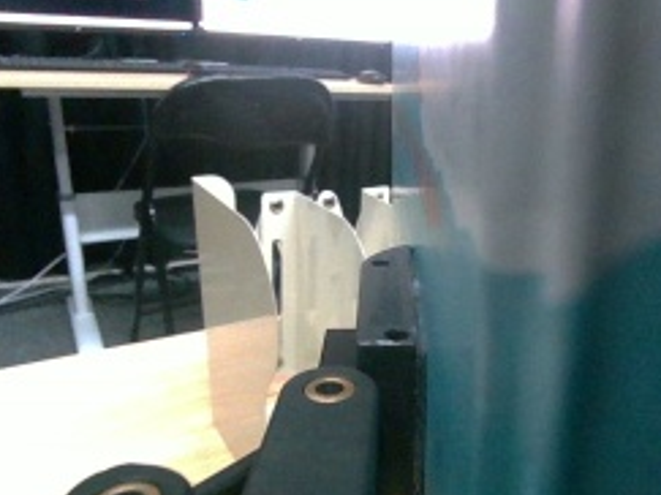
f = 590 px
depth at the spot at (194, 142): 1.5 metres
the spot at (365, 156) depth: 2.3 metres
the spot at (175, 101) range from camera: 1.2 metres
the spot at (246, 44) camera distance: 1.9 metres
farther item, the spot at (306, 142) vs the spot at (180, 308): the spot at (180, 308)
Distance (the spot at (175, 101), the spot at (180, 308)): 0.8 metres
